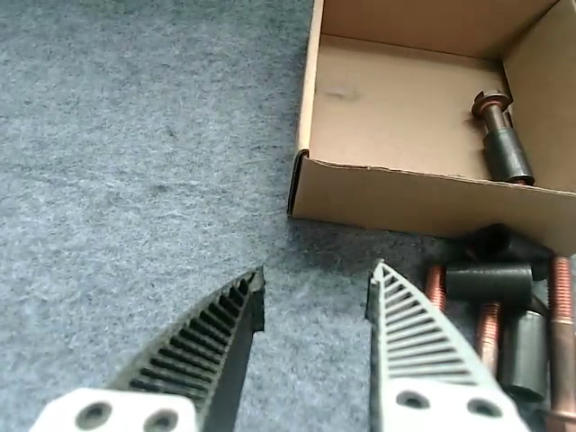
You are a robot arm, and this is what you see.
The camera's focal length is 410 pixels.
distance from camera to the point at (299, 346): 174 millimeters.
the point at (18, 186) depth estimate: 204 millimeters.
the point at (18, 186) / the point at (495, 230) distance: 231 millimeters.
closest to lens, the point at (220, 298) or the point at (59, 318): The point at (220, 298).
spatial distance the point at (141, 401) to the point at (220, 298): 41 millimeters.
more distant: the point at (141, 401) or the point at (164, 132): The point at (164, 132).
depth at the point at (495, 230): 187 millimeters.
